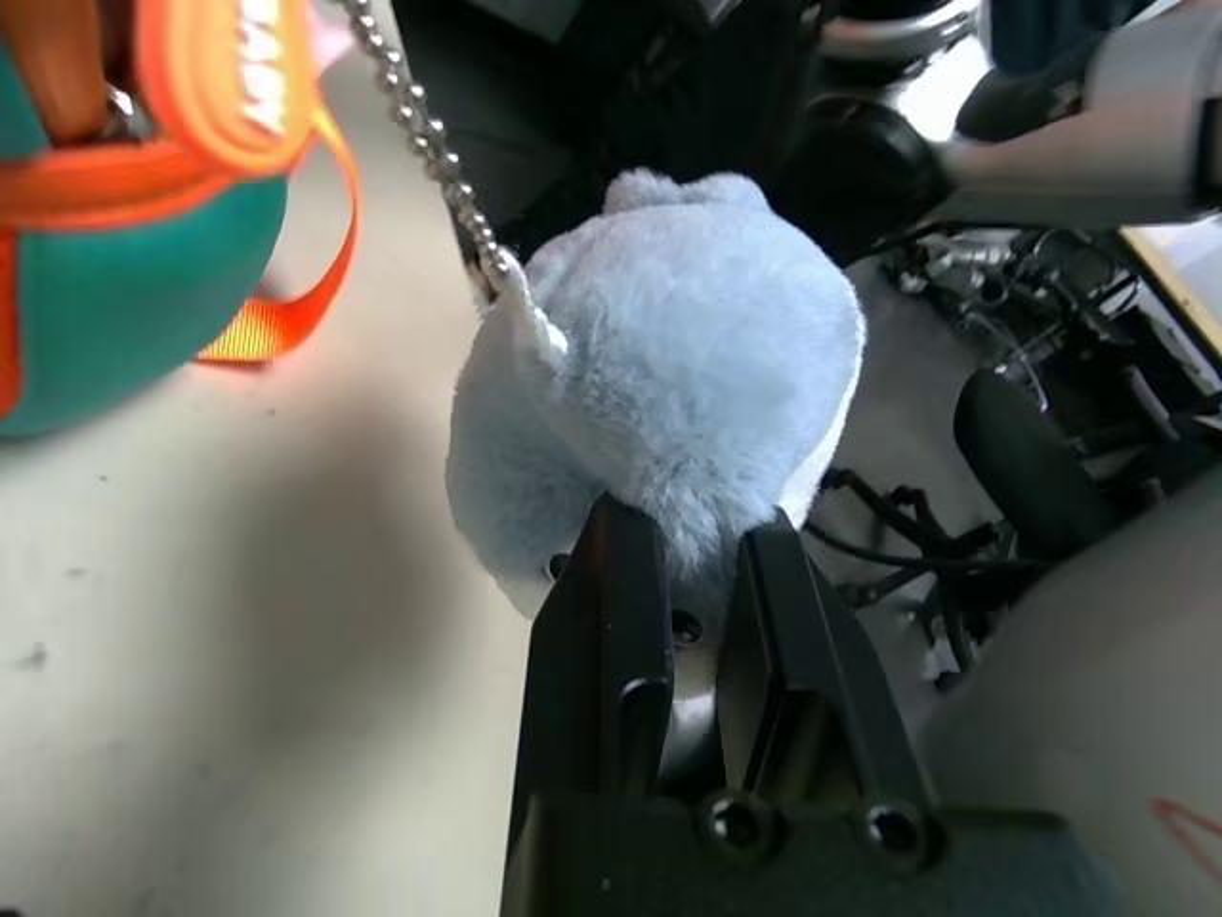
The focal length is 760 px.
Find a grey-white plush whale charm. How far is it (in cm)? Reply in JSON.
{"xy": [676, 367], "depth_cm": 11.2}
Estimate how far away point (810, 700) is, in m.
0.086
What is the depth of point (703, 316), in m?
0.113
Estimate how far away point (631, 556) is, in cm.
10.2
